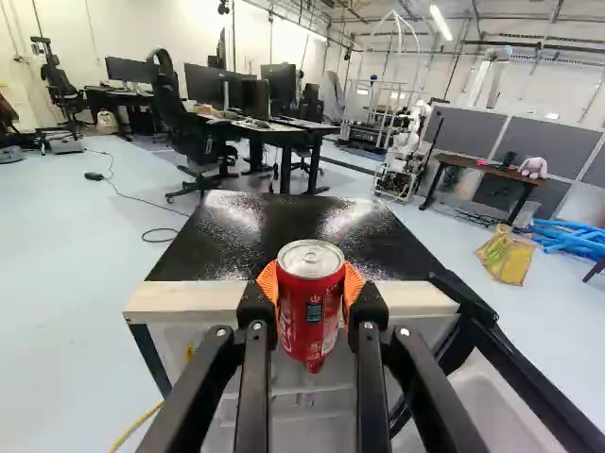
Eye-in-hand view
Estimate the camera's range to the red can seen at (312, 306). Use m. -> The red can seen at (312, 306) sits about 0.173 m away.
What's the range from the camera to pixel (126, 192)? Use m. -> That's 2.235 m.
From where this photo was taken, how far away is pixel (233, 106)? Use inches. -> I'd estimate 100.4 in.
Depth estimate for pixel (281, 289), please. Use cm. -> It's 17.0 cm away.
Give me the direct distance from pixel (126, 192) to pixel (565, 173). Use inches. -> Estimated: 185.2 in.
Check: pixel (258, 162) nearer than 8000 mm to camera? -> Yes.
